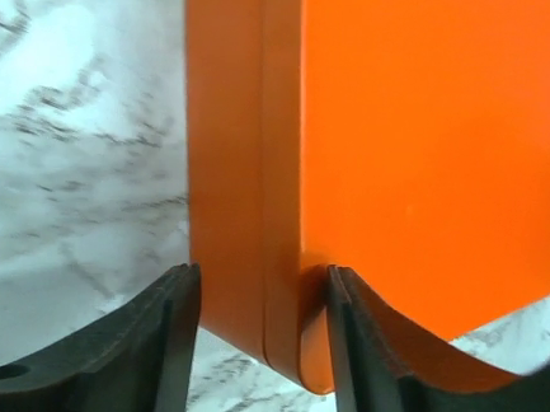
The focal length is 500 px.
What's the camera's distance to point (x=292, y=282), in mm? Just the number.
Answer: 143
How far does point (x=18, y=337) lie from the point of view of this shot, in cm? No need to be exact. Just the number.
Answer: 16
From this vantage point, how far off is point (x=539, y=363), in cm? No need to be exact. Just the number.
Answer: 41
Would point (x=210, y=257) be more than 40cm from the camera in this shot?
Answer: no
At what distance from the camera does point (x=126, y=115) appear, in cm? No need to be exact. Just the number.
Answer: 17
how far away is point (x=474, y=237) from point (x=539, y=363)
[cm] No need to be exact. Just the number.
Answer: 29
